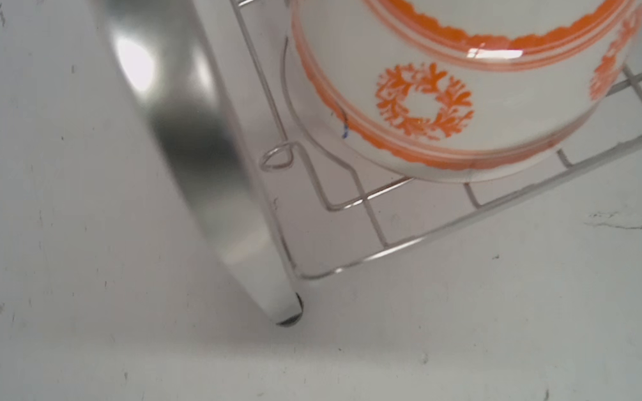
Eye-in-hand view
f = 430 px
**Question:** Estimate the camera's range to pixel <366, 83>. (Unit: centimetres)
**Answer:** approx. 13.5 cm

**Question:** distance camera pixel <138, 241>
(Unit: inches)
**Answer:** approx. 7.6 in

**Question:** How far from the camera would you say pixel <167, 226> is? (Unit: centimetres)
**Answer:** approx. 19.7 cm

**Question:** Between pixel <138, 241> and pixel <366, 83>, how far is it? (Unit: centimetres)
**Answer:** approx. 12.7 cm

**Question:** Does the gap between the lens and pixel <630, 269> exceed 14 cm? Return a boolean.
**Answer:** true

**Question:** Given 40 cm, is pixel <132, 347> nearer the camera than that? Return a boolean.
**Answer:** true

